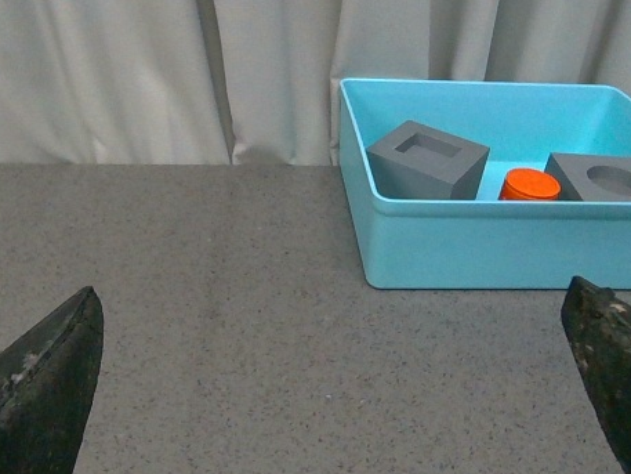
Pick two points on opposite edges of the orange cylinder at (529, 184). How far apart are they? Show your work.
True span ~ 5.0 cm
Endpoints: (503, 184), (559, 184)
Span in pixels = 559 - 503 = 56 px
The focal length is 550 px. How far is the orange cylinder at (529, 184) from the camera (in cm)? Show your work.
Depth = focal length * true span / span in pixels = 550 * 5.0 / 56 = 49.1 cm
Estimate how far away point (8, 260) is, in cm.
50.8
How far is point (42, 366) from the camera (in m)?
0.076
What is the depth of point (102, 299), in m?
0.469
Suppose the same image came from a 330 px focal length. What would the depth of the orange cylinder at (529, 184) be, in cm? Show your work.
Depth = focal length * true span / span in pixels = 330 * 5.0 / 56 = 29.5 cm
